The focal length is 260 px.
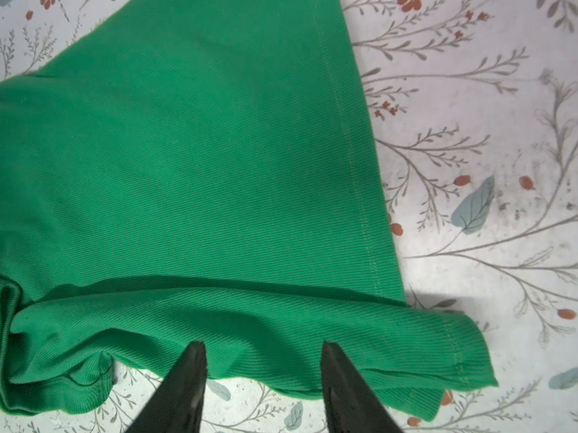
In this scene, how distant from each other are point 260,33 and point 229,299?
0.166 m

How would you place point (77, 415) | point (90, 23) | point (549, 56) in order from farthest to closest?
point (77, 415)
point (90, 23)
point (549, 56)

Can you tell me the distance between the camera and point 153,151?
0.179 m

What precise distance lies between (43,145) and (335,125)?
0.237 meters

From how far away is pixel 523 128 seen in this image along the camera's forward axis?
15.6 centimetres

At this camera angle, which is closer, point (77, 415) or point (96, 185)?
point (96, 185)

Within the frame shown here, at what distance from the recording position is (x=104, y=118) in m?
0.184

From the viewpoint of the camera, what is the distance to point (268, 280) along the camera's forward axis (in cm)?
17.9

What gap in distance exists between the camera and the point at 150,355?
194 millimetres

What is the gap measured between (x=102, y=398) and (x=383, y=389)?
0.761 feet

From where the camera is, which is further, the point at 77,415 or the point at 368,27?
the point at 77,415

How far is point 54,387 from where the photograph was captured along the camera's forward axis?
0.217m

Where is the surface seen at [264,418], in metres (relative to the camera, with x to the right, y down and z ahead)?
(-0.019, 0.142, 0.199)

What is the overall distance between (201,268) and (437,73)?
190 millimetres

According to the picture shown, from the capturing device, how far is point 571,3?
0.148 meters

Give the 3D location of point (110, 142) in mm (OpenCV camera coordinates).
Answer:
(-137, -53, 186)

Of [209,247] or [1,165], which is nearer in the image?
[209,247]

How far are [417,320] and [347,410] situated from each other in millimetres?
108

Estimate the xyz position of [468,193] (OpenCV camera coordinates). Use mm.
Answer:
(104, -13, 164)

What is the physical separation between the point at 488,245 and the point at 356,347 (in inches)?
3.79

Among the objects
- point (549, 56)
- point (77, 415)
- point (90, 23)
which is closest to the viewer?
point (549, 56)

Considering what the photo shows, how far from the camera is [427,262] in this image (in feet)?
0.559

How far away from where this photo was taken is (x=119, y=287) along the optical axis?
0.655 feet
